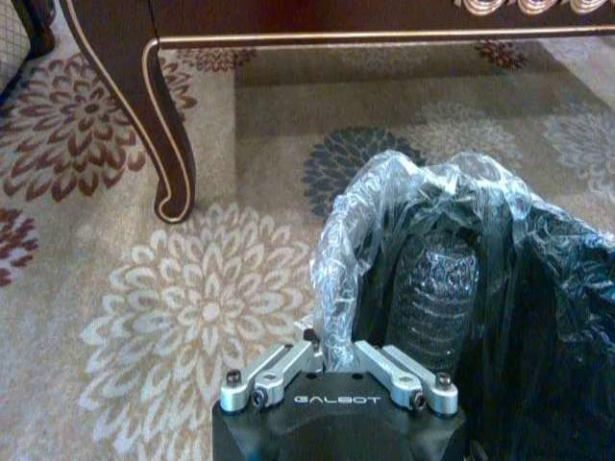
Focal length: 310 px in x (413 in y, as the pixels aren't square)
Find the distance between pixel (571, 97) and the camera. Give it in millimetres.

1111 mm.

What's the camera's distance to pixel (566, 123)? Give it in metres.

1.020 m.

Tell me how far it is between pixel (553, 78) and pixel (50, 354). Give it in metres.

1.628 m.

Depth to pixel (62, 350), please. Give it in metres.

0.552 m.

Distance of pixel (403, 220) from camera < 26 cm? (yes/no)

Yes.

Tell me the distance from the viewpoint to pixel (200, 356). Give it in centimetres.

56.0 cm.

